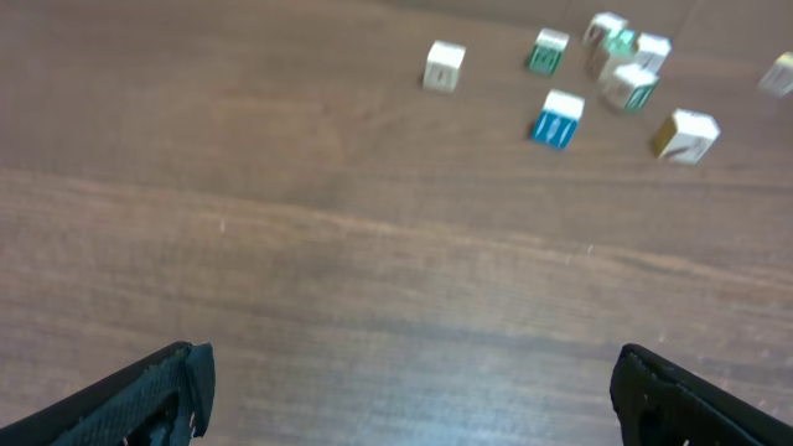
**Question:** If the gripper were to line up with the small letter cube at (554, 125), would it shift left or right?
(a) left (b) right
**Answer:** b

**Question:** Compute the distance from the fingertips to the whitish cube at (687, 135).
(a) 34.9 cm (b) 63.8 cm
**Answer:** a

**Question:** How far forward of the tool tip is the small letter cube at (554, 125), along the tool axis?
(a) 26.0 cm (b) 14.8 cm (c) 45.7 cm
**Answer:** a

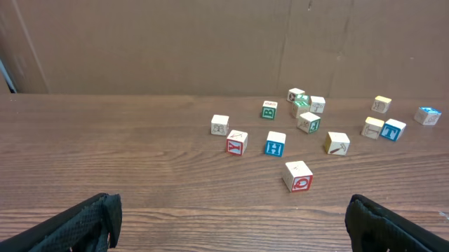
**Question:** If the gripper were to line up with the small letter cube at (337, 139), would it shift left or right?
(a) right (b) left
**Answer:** a

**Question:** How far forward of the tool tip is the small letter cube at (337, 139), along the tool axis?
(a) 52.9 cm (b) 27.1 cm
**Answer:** b

